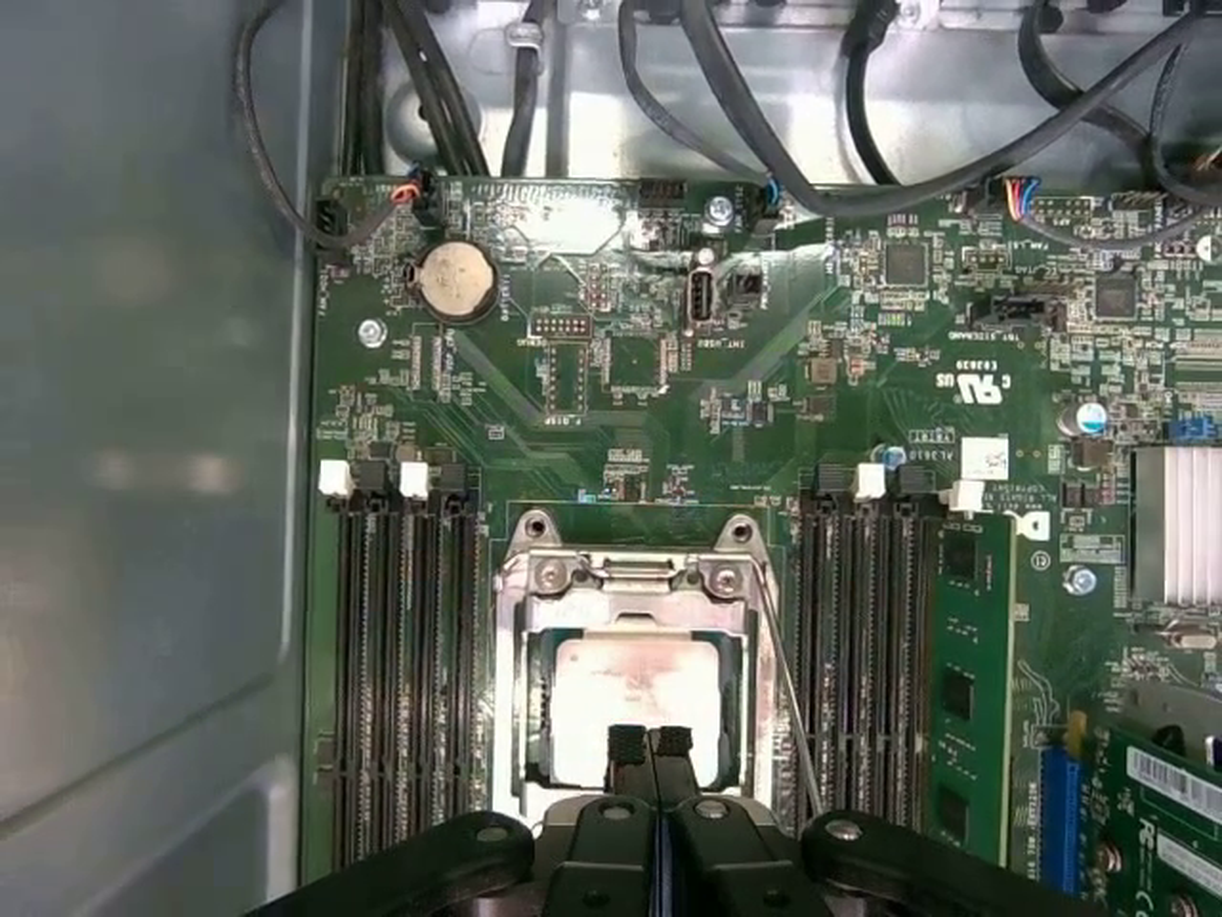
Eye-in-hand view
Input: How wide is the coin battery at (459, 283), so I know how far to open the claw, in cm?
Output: Just about 2.1 centimeters.
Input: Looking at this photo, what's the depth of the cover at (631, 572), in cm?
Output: About 20.0 centimeters from the camera.
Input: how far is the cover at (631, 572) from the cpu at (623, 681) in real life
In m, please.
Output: Approximately 0.028 meters.
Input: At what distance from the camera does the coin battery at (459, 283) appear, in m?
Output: Maybe 0.202 meters.
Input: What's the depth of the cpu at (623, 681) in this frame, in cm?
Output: It's 19.7 centimeters away.
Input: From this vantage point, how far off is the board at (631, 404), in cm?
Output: I'd estimate 20.7 centimeters.
